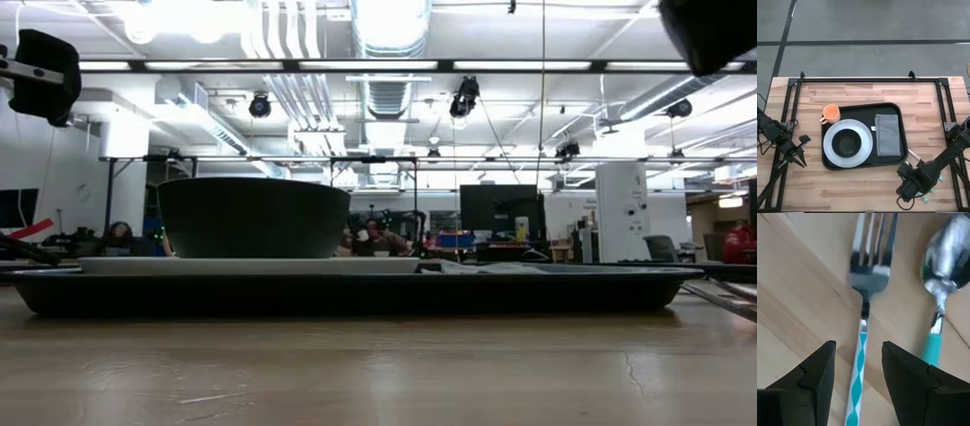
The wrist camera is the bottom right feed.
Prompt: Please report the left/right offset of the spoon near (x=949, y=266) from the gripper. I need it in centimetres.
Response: right: 5.7 cm

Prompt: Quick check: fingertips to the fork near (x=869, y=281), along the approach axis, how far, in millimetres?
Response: 41 mm

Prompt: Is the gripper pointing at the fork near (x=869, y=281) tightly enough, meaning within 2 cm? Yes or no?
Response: no

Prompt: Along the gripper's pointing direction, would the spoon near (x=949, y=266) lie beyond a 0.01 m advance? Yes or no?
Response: yes

